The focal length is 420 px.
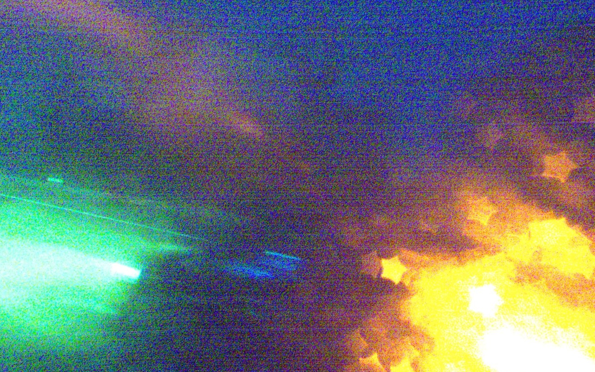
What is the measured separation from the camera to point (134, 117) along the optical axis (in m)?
54.4

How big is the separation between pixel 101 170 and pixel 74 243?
40156 millimetres

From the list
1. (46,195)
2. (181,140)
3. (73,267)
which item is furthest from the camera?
(181,140)

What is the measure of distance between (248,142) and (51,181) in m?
15.9

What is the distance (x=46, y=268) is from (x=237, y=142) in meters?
30.8

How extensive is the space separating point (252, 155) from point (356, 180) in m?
10.4

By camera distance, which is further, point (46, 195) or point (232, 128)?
point (232, 128)

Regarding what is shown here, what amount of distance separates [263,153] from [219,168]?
13.8ft

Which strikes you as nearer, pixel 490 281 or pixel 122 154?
pixel 490 281

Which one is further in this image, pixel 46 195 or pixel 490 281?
pixel 46 195

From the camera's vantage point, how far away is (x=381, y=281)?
3531 mm

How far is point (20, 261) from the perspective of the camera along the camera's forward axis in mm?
7061

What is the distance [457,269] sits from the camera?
2.10 m

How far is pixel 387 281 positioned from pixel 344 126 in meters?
30.1

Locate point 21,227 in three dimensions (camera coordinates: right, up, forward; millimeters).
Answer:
(-6951, -1019, 11205)

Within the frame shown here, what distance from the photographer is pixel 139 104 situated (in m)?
54.6

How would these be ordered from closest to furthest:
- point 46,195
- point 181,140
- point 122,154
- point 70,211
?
point 70,211
point 46,195
point 181,140
point 122,154

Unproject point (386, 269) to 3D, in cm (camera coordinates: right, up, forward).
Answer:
(79, -71, 363)

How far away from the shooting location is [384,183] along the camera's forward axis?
3044 centimetres

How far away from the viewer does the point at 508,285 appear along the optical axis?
1.93m

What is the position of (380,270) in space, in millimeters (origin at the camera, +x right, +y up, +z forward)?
(743, -728, 3683)

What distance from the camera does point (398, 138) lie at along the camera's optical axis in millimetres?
32257

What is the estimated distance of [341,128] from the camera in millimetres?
33157
